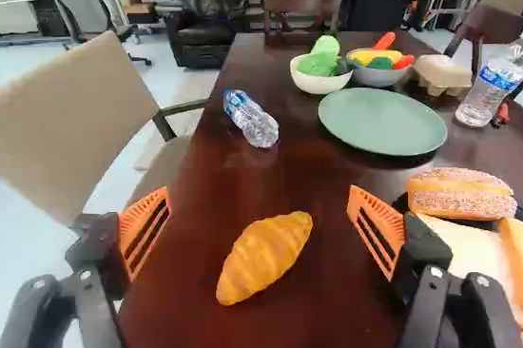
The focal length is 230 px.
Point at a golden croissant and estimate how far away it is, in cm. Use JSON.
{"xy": [263, 259], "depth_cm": 24.0}
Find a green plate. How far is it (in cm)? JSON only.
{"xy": [384, 120], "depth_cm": 49.8}
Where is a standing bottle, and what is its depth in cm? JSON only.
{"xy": [500, 79], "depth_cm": 41.5}
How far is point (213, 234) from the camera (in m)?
0.301
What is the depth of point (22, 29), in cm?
362.7
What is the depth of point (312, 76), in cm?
54.8
